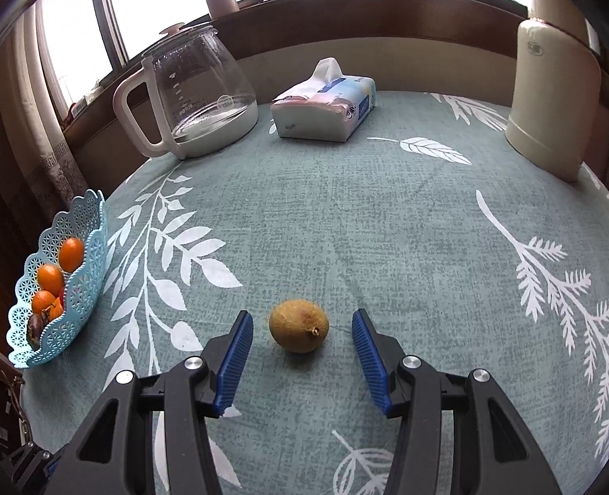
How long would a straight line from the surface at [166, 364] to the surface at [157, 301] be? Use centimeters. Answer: Approx. 5.3 centimeters
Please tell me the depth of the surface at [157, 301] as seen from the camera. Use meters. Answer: Approx. 0.159 meters
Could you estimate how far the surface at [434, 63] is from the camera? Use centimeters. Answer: Approx. 32.9 centimeters
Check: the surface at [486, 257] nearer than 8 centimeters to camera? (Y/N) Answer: N
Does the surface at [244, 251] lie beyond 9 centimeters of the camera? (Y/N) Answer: Y
